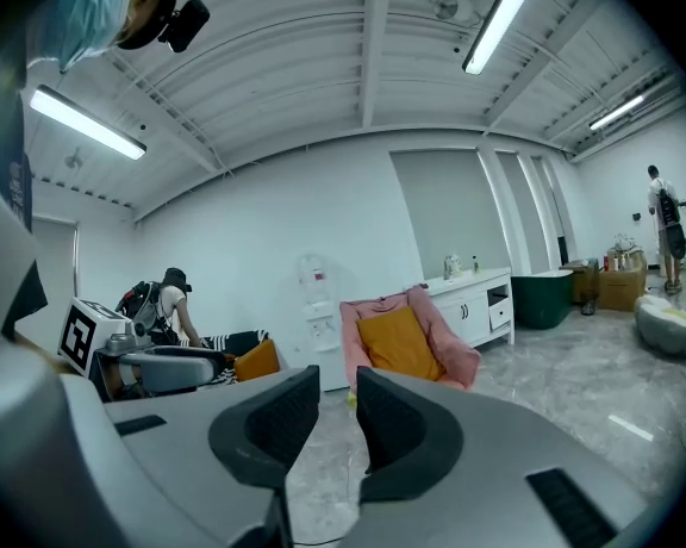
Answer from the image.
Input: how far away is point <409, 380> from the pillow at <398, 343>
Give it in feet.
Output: roughly 3.3 feet
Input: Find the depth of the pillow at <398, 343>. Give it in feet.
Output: roughly 3.2 feet
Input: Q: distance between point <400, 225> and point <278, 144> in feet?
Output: roughly 5.8 feet
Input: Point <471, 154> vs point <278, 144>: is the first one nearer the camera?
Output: no
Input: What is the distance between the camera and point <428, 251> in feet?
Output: roughly 6.7 feet
